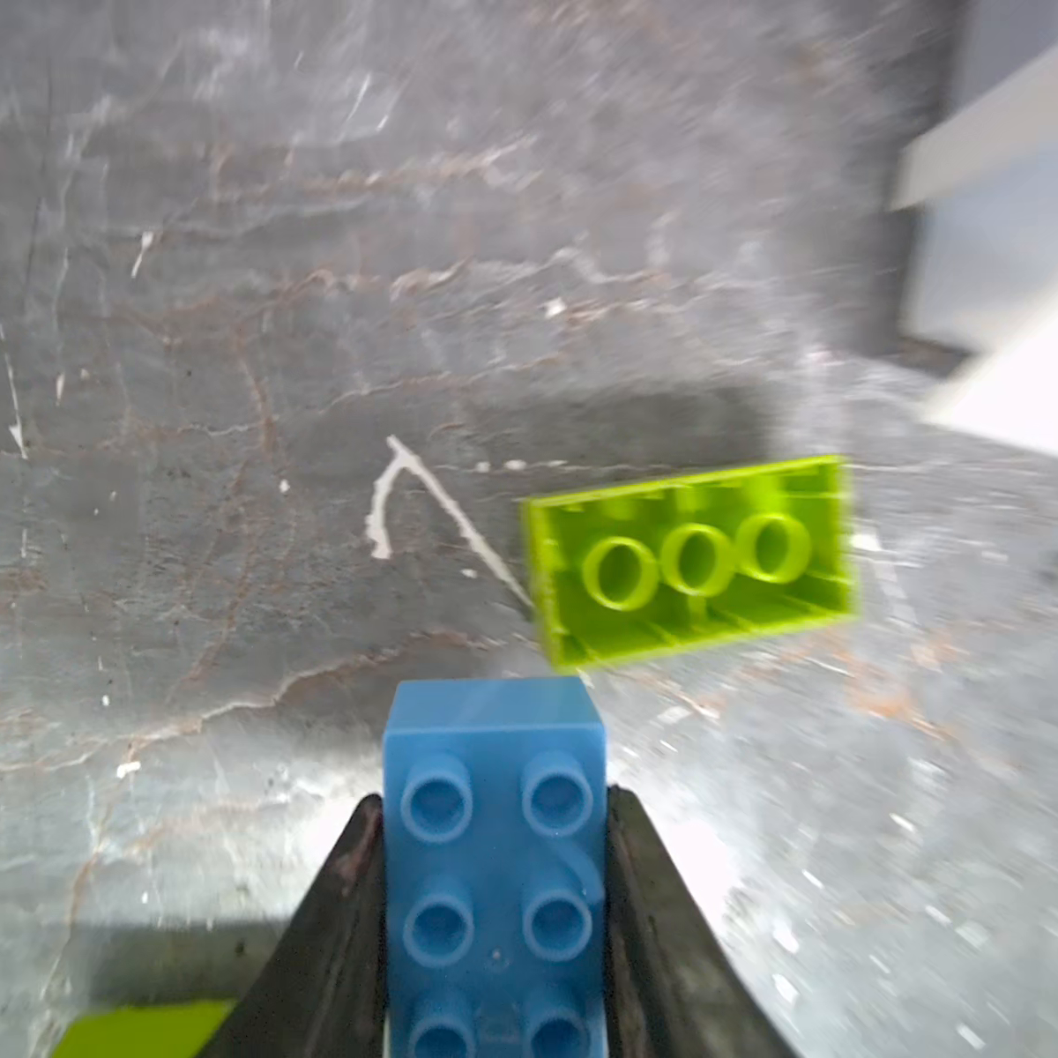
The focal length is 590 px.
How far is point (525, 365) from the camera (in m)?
0.134
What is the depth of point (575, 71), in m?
0.134
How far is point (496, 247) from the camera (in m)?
0.133
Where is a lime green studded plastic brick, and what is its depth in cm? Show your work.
Position in the image: (698, 560)
Edges: (532, 587), (842, 542)
Apparent size = √((842 - 532)² + (587 - 542)²) = 313 px
Actual size ≈ 6.5 cm
Depth = focal length × actual size / apparent size = 590 × 6.5 / 313 = 12.3 cm
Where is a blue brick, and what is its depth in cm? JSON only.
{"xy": [493, 747], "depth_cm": 8.0}
